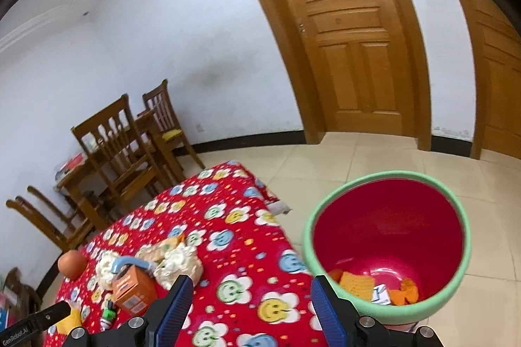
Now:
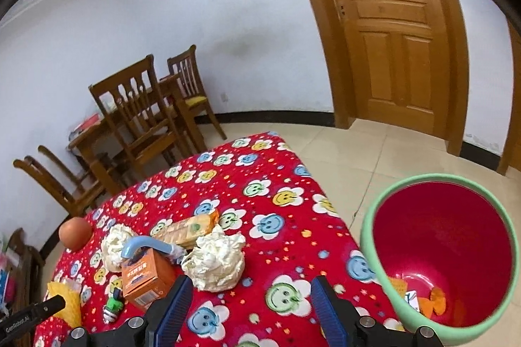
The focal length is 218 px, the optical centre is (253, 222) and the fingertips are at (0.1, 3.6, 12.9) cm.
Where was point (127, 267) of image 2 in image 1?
[117, 281]
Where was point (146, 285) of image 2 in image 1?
[130, 291]
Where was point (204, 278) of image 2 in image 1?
[169, 280]
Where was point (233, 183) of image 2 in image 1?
[197, 210]
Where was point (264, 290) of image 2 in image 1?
[216, 287]
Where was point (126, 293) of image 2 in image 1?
[116, 299]
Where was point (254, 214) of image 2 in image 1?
[211, 232]
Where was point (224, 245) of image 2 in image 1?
[181, 254]
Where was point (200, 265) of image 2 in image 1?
[165, 270]
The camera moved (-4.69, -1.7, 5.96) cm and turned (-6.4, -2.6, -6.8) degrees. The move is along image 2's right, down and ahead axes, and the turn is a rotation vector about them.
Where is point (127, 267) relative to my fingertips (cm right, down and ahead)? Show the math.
Match in image 1: (117, 281)
Lens distortion: too large to triangulate
Depth by eye: about 19.0 cm
Right of the camera: about -12.7 cm
Down from the camera: about 4.6 cm
From the fingertips = (right, down, depth) - fingertips = (-12.7, 4.6, 19.0) - (0.1, 3.6, 12.9) = (-12.8, 1.0, 6.1) cm
Would closing now pinch that exact spot? no
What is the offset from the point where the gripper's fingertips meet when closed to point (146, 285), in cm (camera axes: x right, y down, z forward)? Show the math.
Match in image 1: (130, 291)
Lens distortion: too large to triangulate
Depth by eye: about 17.1 cm
Right of the camera: about -9.6 cm
Down from the camera: about 5.6 cm
From the fingertips = (right, down, depth) - fingertips = (-9.6, 5.6, 17.1) - (0.1, 3.6, 12.9) = (-9.7, 2.0, 4.2) cm
Would closing now pinch that exact spot? no
